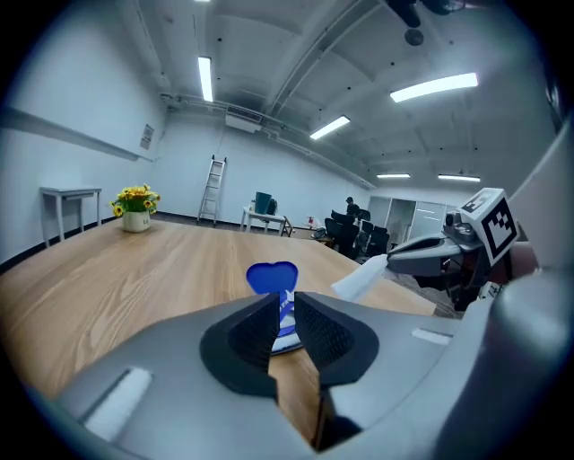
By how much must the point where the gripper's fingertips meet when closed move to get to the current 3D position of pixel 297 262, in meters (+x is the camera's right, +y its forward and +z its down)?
(0.036, 0.399, 0.089)

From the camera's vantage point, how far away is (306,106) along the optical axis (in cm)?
282.2

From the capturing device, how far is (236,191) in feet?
12.35

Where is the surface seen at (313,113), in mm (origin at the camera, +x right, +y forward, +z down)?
(759, 3062, -3091)

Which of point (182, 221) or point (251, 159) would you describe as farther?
point (251, 159)

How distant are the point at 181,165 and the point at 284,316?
440.9cm

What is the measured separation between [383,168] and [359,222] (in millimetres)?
4717

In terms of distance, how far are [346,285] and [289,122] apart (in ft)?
15.74

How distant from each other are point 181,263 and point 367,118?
443.0 cm

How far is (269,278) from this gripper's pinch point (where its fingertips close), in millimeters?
162

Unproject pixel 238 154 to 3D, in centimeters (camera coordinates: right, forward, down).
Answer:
(-139.5, 357.7, -207.3)

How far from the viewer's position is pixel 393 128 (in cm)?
262.4

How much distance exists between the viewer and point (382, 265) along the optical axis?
0.529 ft

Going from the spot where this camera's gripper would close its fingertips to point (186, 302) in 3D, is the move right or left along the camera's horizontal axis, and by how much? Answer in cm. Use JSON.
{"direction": "left", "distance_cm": 19.0}

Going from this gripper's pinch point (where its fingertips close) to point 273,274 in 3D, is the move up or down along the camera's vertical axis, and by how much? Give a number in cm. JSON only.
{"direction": "down", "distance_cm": 4.6}

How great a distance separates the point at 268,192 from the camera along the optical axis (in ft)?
13.57

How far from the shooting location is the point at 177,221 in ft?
9.36

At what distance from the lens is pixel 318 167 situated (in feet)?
15.23

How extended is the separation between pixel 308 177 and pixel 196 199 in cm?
360.7

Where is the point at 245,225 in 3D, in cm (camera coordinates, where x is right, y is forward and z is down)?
(-125.0, 406.8, -2.4)

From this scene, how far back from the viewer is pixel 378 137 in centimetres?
324.0

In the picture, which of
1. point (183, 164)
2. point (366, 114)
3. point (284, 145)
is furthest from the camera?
point (284, 145)

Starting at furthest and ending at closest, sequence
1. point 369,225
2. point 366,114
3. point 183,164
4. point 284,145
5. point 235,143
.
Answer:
point 284,145 → point 235,143 → point 183,164 → point 366,114 → point 369,225

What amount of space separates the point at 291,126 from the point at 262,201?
2620 mm

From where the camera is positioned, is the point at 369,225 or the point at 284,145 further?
the point at 284,145

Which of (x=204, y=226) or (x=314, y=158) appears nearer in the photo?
(x=204, y=226)

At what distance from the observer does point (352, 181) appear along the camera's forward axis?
5397 millimetres
